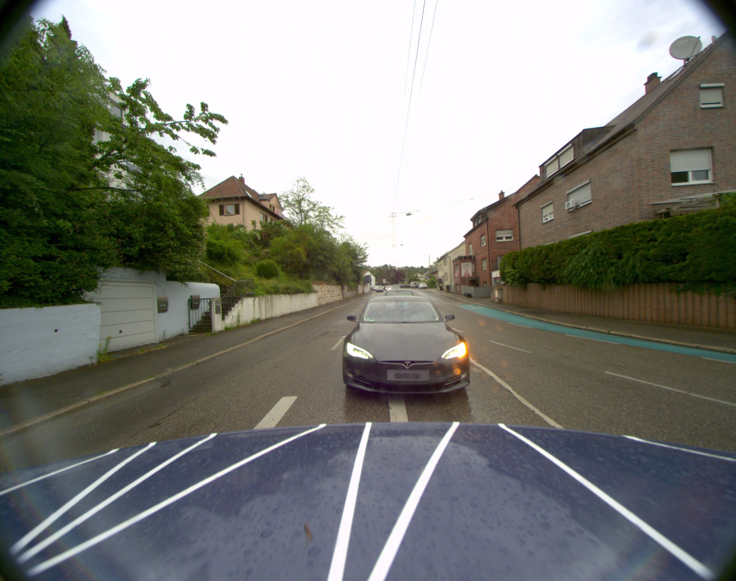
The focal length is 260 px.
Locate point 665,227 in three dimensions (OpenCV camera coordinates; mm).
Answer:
(10900, -2413, 9514)

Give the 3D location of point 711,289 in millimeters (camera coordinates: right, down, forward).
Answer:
(11575, -134, 8751)

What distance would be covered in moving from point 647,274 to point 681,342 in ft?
11.2

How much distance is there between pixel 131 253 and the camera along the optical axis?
25.4 ft

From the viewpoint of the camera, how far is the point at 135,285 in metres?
8.63

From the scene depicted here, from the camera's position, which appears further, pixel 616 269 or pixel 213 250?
pixel 213 250

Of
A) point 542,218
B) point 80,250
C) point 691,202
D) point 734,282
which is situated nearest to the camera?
point 80,250

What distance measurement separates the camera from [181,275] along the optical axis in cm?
911

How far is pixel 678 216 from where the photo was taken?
11.3 m

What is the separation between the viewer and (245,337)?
34.1 ft

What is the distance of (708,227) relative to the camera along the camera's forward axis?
8.45 m

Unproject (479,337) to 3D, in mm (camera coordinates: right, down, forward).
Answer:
(3757, 1520, 8861)

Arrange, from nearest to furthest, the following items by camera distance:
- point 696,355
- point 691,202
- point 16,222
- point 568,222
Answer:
1. point 16,222
2. point 696,355
3. point 691,202
4. point 568,222

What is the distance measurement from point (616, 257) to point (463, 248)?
34.0 metres

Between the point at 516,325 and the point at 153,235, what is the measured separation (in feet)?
48.3

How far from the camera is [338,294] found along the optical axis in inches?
1322

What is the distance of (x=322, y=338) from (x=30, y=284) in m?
7.00

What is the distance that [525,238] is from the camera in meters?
21.6

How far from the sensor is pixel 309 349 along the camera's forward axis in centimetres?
781

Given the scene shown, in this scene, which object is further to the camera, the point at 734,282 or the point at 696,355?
the point at 734,282

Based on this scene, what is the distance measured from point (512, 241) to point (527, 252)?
44.5 feet

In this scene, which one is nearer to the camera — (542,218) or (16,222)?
(16,222)

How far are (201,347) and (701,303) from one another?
17344mm
